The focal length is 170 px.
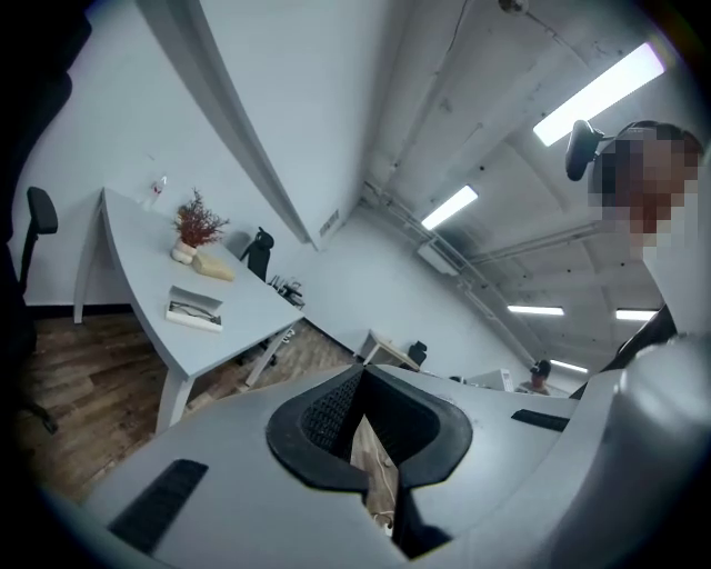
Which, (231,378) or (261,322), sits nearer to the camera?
(261,322)

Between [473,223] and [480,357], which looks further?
[480,357]

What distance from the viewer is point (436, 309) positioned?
12.675ft

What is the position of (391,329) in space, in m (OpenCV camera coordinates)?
(0.747, 1.077, 3.739)

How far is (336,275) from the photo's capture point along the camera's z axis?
3.663m

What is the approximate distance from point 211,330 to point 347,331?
3.418 m

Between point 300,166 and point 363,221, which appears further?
point 363,221

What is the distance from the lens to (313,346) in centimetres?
275.6

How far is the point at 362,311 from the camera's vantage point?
369.4 centimetres

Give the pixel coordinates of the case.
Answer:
(194, 310)

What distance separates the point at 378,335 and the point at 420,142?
3571mm

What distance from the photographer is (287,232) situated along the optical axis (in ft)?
7.230

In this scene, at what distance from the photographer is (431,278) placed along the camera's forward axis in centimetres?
389.3

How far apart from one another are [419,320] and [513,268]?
7.960 ft

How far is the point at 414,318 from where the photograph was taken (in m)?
3.802

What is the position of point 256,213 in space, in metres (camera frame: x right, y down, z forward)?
(-0.998, -0.667, 1.419)

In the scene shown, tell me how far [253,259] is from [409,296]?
10.757 feet

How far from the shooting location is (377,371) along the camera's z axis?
98 mm
